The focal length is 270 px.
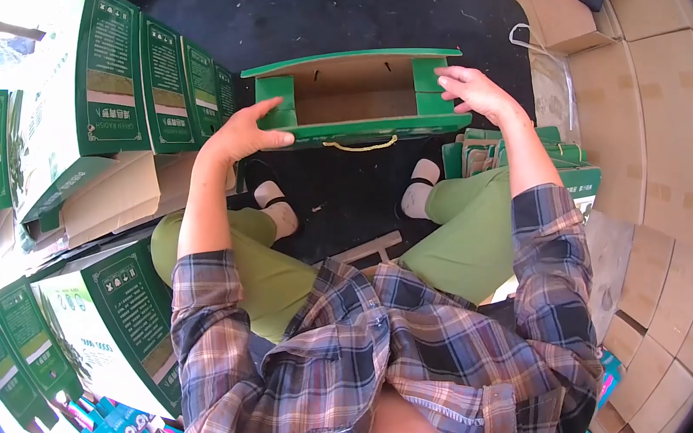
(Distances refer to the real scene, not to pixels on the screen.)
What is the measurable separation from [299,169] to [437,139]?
1.256 ft

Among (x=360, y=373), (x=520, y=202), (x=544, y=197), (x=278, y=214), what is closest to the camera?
(x=360, y=373)

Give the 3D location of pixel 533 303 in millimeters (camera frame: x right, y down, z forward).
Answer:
(198, 94, 217)

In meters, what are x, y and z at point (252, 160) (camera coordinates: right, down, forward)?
(-0.258, -0.153, 0.683)

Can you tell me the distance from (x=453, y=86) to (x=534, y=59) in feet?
2.09

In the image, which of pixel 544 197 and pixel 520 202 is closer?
pixel 544 197

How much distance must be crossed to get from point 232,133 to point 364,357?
0.30 metres

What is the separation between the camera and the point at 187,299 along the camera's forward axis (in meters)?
0.26

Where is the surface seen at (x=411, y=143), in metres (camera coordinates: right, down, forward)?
(0.173, -0.191, 0.665)

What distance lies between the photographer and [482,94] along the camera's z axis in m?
0.30

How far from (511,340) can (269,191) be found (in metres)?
0.61

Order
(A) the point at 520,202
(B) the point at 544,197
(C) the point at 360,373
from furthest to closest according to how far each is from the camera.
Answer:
1. (A) the point at 520,202
2. (B) the point at 544,197
3. (C) the point at 360,373

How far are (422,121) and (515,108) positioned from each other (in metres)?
0.14

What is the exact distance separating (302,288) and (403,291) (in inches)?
6.71

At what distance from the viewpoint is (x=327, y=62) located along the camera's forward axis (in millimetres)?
416

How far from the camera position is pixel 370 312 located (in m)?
0.30

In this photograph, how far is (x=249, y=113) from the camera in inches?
12.87

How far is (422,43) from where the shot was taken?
603mm

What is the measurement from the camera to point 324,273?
0.47 metres

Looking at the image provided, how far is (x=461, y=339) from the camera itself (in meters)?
0.23

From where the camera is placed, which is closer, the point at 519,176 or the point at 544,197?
the point at 544,197

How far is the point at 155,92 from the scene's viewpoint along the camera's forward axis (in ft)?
0.96
